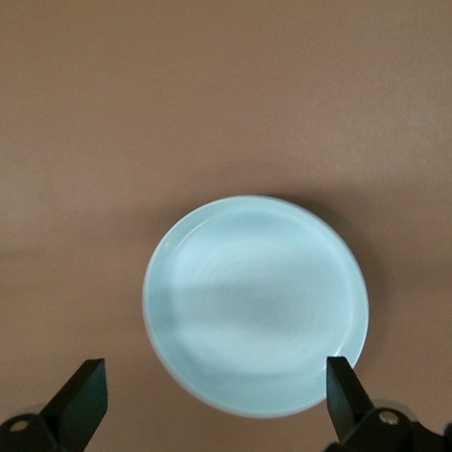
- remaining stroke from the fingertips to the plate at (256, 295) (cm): 15.6
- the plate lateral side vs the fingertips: right
